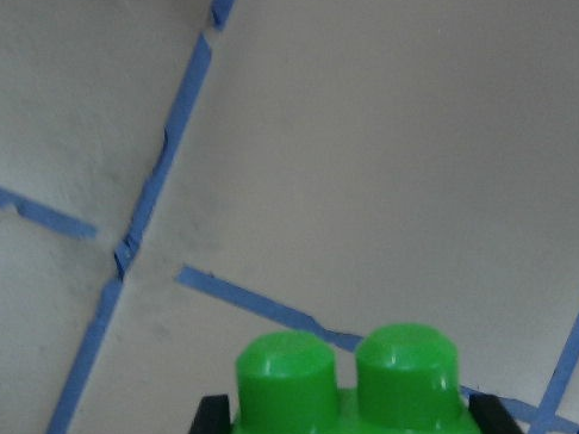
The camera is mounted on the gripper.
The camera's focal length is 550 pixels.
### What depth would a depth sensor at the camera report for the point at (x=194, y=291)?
285 millimetres

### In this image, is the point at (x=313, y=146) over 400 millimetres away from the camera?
no

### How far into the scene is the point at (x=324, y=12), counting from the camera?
275 millimetres

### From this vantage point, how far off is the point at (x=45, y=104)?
278 millimetres

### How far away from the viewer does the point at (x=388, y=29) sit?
275 millimetres

